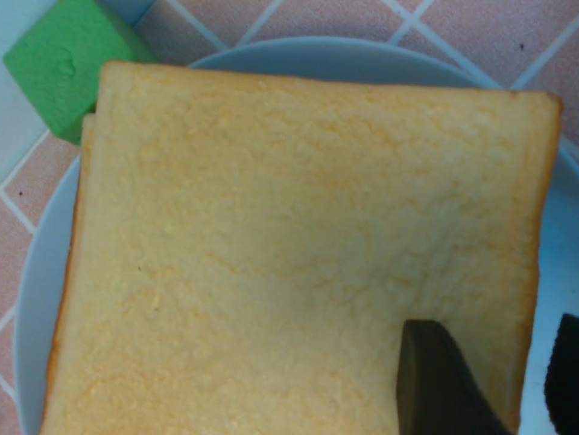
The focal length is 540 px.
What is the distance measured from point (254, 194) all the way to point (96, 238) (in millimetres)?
43

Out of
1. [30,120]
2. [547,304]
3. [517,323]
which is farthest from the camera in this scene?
[30,120]

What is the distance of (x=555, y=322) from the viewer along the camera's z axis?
0.543 ft

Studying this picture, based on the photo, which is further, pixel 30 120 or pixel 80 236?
pixel 30 120

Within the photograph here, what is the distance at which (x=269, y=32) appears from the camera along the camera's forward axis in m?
0.21

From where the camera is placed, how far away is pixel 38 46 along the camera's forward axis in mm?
187

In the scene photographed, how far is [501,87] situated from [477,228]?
0.272ft

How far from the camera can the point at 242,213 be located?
0.14 metres

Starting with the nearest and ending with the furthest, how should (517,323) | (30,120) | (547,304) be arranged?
(517,323) < (547,304) < (30,120)

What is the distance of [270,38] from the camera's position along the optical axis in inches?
8.25

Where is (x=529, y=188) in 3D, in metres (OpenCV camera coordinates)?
(0.055, -0.007, 0.127)

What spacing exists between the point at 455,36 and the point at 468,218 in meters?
0.09

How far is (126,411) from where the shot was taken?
0.14 m

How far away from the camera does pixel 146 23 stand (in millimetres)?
220

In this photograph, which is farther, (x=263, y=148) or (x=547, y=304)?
(x=547, y=304)

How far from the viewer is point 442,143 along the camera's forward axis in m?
0.13

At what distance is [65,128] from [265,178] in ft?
0.28

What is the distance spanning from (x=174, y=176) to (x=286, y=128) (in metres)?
0.03

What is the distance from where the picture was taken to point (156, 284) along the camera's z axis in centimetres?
13.9

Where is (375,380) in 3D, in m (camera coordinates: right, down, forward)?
(0.020, 0.038, 0.127)

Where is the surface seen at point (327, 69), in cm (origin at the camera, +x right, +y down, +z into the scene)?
(1.2, -4.9, 18.0)

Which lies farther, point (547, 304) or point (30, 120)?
point (30, 120)
